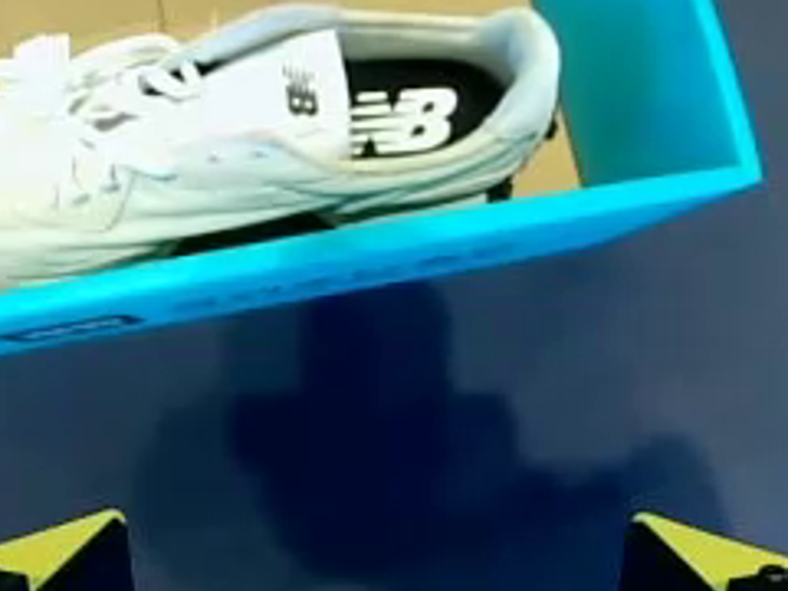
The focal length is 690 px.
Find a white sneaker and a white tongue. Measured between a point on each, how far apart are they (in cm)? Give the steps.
White sneaker: pixel (113, 155), depth: about 23.8 cm
White tongue: pixel (287, 90), depth: about 24.4 cm
Offset in the image plane: about 6.8 cm
Depth offset = 24.4 - 23.8 = 0.6 cm
Distance = sqrt(offset in the image plane^2 + depth offset^2) = sqrt(6.8^2 + 0.6^2) = 6.8 cm
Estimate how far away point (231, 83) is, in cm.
24.5
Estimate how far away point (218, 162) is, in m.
0.237
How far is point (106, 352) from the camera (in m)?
0.322
